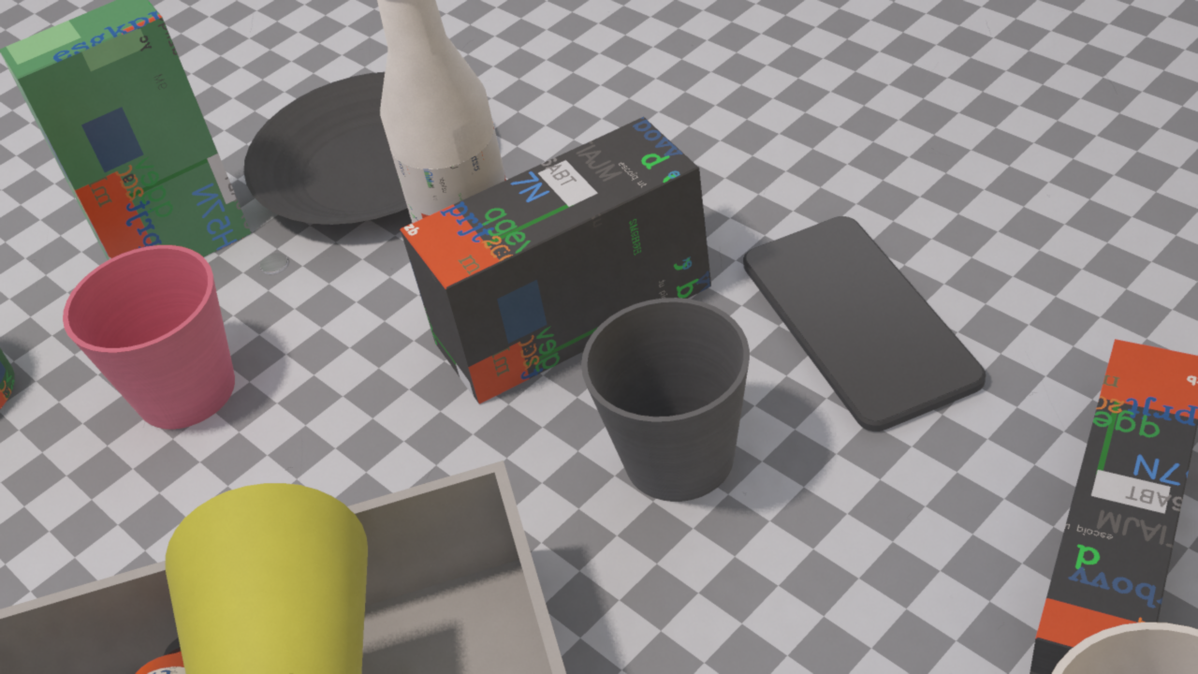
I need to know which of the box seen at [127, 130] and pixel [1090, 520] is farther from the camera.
The box seen at [127, 130]
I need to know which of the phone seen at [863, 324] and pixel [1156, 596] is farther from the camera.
The phone seen at [863, 324]
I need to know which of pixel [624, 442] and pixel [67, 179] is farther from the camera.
Pixel [67, 179]
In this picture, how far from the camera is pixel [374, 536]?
0.683 metres
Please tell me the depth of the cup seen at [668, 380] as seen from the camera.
0.763 metres
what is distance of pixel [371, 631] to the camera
0.707 metres
